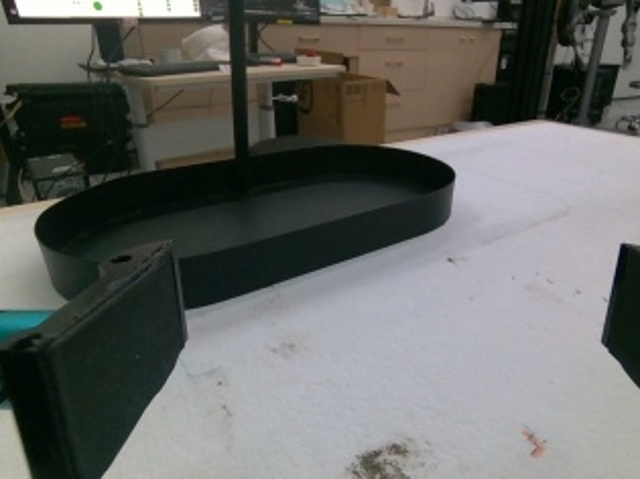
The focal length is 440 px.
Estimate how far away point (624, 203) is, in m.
0.38
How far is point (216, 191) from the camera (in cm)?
36.7
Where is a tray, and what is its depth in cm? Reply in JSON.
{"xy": [265, 218], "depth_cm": 33.7}
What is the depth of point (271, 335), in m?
0.21
